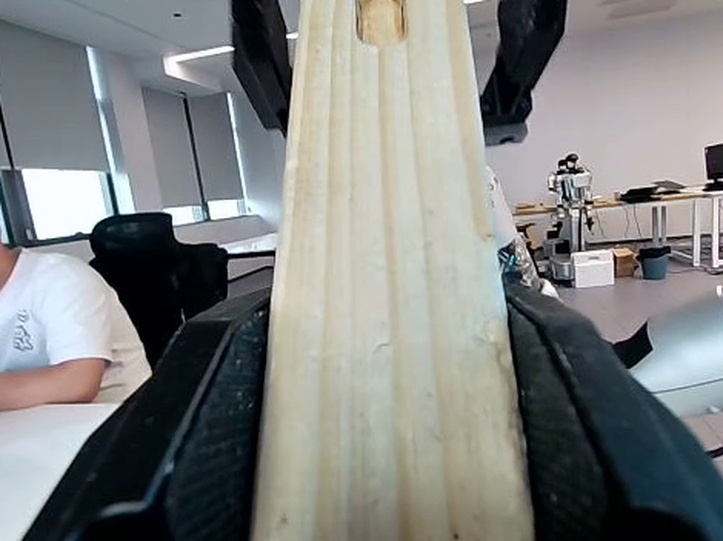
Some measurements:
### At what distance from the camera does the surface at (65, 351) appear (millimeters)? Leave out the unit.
1013

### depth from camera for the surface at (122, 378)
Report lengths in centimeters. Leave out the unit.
113.9

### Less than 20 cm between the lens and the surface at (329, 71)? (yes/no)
Yes

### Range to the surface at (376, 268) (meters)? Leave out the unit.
0.081

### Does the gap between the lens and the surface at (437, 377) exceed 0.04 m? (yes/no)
Yes

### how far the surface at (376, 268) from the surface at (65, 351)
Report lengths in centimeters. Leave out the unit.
113.6

